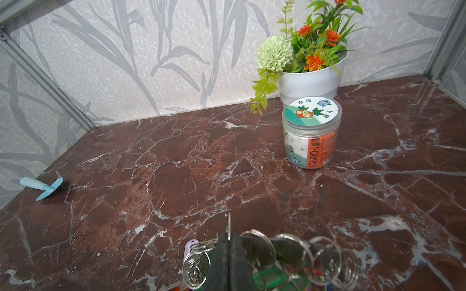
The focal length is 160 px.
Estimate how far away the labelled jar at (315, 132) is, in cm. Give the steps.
Actual size ~ 7.9 cm
Opposite edges: (283, 126), (336, 137)
Size in the image = sqrt((336 - 283)**2 + (137 - 126)**2) = 54 px
Distance = focal length * actual size / size in the image = 160 * 7.9 / 54 = 23.4 cm
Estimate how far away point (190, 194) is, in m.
0.327
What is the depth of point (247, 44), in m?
0.444
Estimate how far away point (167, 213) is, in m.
0.311
